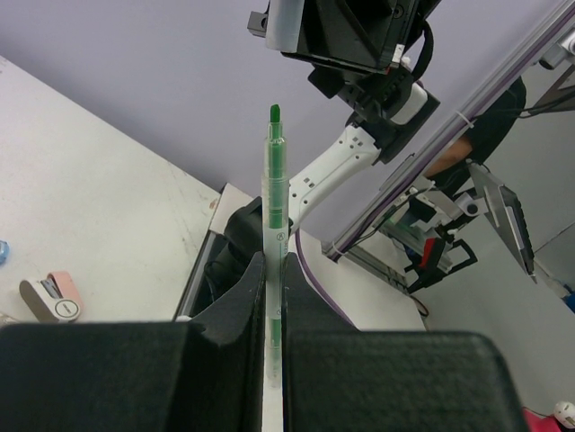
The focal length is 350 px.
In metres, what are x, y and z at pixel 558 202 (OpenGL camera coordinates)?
(1.663, 0.099, -2.171)

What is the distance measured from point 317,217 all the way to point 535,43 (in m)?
0.52

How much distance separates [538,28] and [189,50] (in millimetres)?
618

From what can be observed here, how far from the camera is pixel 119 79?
681mm

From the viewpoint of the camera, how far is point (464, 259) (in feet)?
6.10

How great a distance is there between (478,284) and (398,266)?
5.307 feet

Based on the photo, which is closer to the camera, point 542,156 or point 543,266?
point 542,156

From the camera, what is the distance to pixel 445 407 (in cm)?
3.0

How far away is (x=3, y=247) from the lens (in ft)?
1.19

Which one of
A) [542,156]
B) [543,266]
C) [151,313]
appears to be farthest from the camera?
[543,266]

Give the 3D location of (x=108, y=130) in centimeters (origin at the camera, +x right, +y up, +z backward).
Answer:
(-35.5, 17.0, -66.7)

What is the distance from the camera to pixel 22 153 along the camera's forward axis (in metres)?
0.49

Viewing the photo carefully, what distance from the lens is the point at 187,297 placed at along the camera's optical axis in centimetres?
48.4

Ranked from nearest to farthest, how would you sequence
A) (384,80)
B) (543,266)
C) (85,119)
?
(384,80)
(85,119)
(543,266)

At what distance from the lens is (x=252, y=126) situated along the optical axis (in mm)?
730

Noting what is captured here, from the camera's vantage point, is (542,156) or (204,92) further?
(542,156)

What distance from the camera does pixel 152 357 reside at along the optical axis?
0.106ft

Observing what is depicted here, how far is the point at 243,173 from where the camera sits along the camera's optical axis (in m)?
0.78

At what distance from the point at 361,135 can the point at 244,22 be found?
12.71 inches

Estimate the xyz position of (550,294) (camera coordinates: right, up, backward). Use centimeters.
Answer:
(148.0, -43.7, -199.2)

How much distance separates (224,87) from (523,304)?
220.3cm

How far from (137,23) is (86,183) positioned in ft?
1.06

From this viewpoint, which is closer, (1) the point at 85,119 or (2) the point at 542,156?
(1) the point at 85,119
